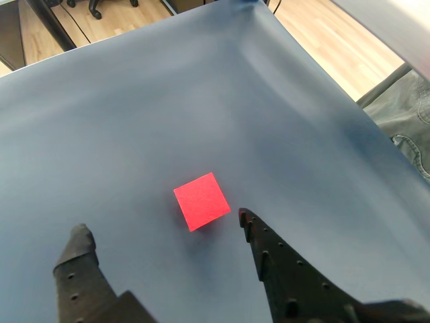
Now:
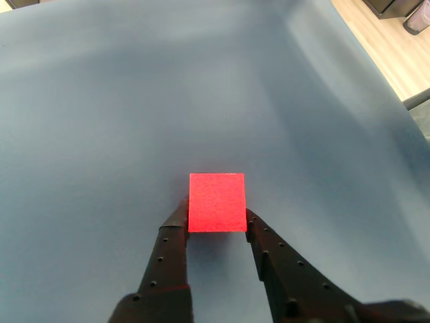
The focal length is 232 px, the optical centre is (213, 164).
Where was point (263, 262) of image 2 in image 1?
on the gripper
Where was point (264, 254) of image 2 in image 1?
on the gripper
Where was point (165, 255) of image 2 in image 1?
on the gripper
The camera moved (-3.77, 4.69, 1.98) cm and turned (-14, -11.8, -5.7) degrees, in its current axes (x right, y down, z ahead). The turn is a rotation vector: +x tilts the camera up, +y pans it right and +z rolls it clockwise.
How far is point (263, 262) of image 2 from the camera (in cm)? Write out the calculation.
In image 1: it moves with the camera, so can't triangulate
Estimated depth ~ 10.1 cm
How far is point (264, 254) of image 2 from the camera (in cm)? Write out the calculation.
In image 1: it moves with the camera, so can't triangulate
Estimated depth ~ 9.9 cm
